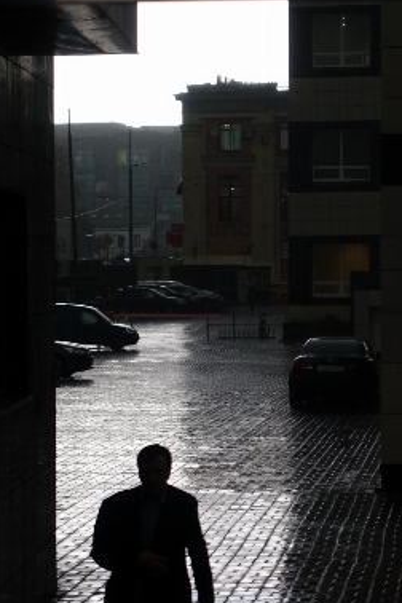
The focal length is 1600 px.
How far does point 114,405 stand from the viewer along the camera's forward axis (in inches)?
1237

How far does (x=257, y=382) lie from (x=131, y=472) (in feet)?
55.0

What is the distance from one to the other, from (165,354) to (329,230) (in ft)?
39.5

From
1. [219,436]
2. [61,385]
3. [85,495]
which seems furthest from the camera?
[61,385]

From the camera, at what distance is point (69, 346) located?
130 feet

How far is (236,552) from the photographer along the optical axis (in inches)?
595

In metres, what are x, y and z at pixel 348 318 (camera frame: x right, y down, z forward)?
(5.30, 0.60, 57.58)

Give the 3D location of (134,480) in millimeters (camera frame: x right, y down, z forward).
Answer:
(-839, 2270, 20192)

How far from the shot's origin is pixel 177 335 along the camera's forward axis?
59723mm

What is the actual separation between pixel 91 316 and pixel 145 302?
26.3 m

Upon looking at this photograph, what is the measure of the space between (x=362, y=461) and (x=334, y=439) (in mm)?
3000

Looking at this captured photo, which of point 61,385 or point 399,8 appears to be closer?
point 399,8

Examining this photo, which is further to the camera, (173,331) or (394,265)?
(173,331)

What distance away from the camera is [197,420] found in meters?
28.2

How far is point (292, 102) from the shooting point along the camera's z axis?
189 feet

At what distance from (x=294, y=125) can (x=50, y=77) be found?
44.8m

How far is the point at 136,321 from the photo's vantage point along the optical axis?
72.0 m

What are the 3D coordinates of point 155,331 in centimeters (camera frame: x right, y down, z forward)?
(-181, 117, 6365)

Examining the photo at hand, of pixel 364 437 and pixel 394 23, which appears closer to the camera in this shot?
pixel 394 23

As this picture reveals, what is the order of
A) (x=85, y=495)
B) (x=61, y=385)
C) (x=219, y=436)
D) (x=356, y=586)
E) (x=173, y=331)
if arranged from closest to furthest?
(x=356, y=586)
(x=85, y=495)
(x=219, y=436)
(x=61, y=385)
(x=173, y=331)

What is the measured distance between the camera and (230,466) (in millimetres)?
21732

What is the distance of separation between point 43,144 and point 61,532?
4.84 m

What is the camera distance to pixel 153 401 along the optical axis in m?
32.2
